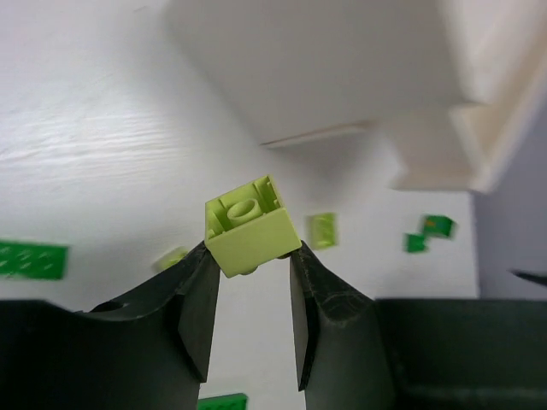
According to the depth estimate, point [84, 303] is 0.321 m from the camera.
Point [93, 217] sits 0.324 m from the camera.
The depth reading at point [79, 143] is 0.316 m.
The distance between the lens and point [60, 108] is 0.307 m.
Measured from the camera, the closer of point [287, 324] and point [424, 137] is point [424, 137].
